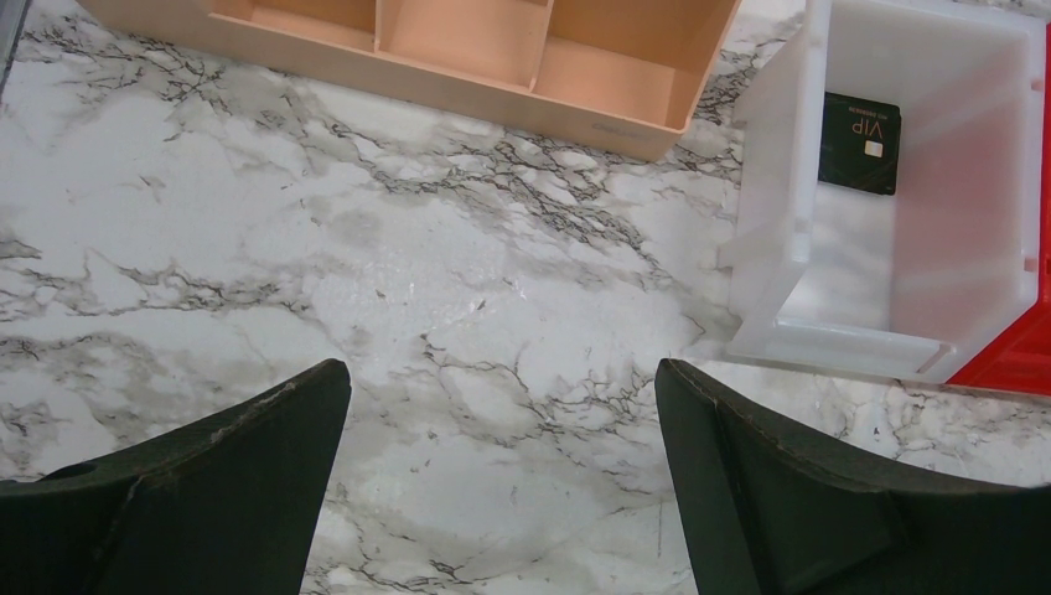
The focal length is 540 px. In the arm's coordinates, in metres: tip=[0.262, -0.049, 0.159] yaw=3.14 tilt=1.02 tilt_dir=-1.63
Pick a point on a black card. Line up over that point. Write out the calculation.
Black card: at (863, 123)
Going straight down, the gripper lands at: (492, 377)
Error right in the image ≈ 0.224 m
Error up in the image ≈ 0.152 m
Image right, in the arm's axes = (cos(yaw), sin(yaw)) = (cos(3.14), sin(3.14)) = (-1.000, 0.002)
Image up, in the arm's axes = (-sin(yaw), cos(yaw)) = (-0.002, -1.000)
Move = error right × image right + error up × image up = 0.224 × (-1.000, 0.002) + 0.152 × (-0.002, -1.000) = (-0.224, -0.152) m
New position = tip + move = (0.262, -0.049) + (-0.224, -0.152) = (0.038, -0.201) m
Length of the move = √((-0.224)² + (-0.152)²) = 0.271 m
Already lined up (within 0.02 m)? 0.271 ≥ 0.02, so no
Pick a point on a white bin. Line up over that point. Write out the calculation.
White bin: at (881, 282)
Going straight down, the gripper lands at: (492, 377)
Error right in the image ≈ 0.231 m
Error up in the image ≈ 0.055 m
Image right, in the arm's axes = (cos(yaw), sin(yaw)) = (cos(3.14), sin(3.14)) = (-1.000, 0.002)
Image up, in the arm's axes = (-sin(yaw), cos(yaw)) = (-0.002, -1.000)
Move = error right × image right + error up × image up = 0.231 × (-1.000, 0.002) + 0.055 × (-0.002, -1.000) = (-0.231, -0.055) m
New position = tip + move = (0.262, -0.049) + (-0.231, -0.055) = (0.031, -0.104) m
Length of the move = √((-0.231)² + (-0.055)²) = 0.237 m
Already lined up (within 0.02 m)? 0.237 ≥ 0.02, so no
